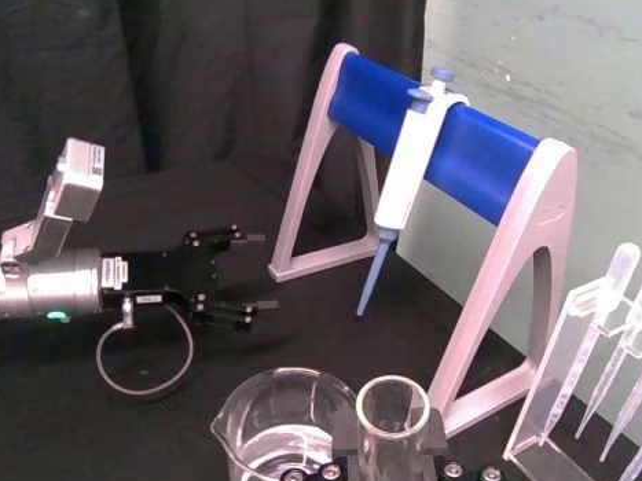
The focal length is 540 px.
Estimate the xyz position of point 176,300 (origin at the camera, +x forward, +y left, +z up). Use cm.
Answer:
(48.2, 12.7, -5.3)

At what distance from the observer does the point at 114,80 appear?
2.577 ft

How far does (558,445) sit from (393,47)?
68.6cm

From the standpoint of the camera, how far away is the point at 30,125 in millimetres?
770

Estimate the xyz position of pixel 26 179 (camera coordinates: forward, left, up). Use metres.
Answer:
(0.804, 0.427, 0.088)

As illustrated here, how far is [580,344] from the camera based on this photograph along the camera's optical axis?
0.388 metres

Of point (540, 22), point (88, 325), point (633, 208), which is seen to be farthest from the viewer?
point (540, 22)

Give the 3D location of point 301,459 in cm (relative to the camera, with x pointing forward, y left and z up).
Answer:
(41.1, 1.5, -16.9)

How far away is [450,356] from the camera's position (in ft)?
1.456

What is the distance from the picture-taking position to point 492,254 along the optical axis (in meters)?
0.398

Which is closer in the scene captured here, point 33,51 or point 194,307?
point 194,307

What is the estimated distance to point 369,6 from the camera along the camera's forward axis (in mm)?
871

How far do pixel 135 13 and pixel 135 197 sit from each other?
10.17 inches

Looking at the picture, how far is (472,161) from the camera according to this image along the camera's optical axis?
424 mm

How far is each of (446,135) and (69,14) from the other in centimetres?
54.8

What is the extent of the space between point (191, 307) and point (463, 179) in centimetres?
25.2

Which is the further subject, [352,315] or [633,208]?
[633,208]

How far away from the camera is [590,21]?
0.712 metres

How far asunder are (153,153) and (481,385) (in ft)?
2.056

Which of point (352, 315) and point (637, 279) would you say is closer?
point (352, 315)

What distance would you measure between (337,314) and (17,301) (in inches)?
12.75

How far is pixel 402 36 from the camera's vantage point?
91.0 cm

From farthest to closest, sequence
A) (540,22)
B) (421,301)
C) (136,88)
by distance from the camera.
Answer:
(136,88)
(540,22)
(421,301)
